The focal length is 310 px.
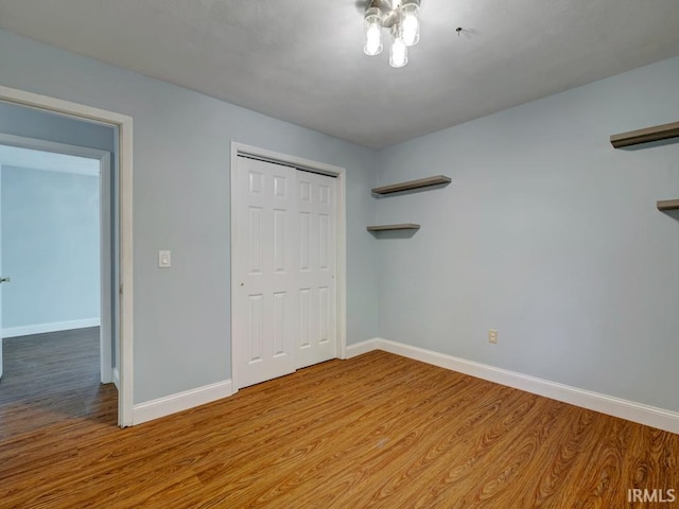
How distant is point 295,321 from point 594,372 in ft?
8.54

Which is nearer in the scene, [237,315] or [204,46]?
[204,46]

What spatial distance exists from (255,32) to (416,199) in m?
2.34

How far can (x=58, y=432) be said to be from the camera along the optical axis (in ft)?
7.08

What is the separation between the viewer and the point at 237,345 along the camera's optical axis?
2.80 m

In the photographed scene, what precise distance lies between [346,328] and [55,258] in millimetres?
5020

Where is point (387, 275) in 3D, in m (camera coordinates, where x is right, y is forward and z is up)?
(0.61, 3.94, -0.26)

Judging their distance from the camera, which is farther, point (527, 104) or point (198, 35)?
point (527, 104)

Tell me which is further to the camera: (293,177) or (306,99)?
(293,177)

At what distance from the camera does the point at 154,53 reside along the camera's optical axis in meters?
2.04

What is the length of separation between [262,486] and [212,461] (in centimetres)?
39

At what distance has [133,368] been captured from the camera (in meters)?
2.24

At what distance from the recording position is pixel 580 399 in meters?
2.46

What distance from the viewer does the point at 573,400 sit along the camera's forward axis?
250cm

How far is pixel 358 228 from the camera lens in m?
3.85

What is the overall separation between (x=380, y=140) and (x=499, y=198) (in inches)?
59.8

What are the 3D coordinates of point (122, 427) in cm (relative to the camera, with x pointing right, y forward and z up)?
(-152, 220, -121)

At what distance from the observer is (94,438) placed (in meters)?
2.08

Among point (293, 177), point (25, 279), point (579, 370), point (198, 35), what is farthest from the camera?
point (25, 279)

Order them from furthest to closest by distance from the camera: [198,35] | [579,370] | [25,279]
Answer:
[25,279] → [579,370] → [198,35]

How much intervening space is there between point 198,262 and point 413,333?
244 centimetres

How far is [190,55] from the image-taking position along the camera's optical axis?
207cm

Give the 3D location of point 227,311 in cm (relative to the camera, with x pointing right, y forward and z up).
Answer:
(-98, 274, -50)
